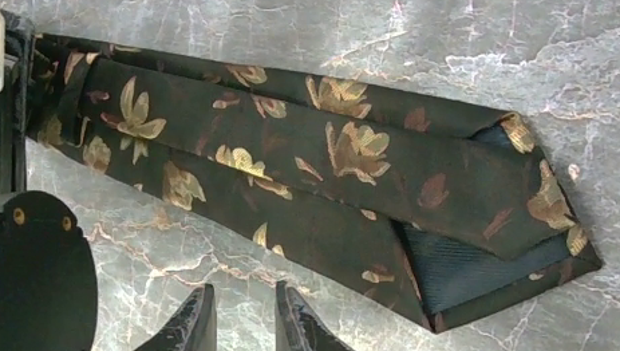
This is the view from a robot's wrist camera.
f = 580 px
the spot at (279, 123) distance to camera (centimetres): 24.1
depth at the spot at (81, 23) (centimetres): 32.4
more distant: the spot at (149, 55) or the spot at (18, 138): spot at (149, 55)
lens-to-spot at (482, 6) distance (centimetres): 22.0
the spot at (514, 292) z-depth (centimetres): 20.1
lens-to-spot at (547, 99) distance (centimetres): 20.6
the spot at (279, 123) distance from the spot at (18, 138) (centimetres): 10.8
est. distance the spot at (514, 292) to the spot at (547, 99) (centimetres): 6.6
